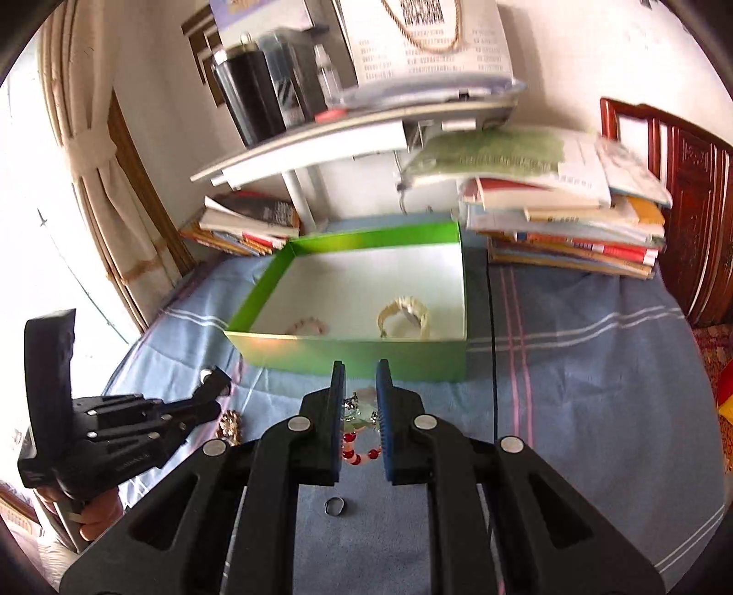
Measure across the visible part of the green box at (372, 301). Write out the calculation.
Actual size ≈ 29.5 cm
Edges: (244, 301), (465, 301)
Size in the image = 465 - 244 = 221 px
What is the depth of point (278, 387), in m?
0.327
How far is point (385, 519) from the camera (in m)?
0.188
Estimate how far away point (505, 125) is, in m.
0.357
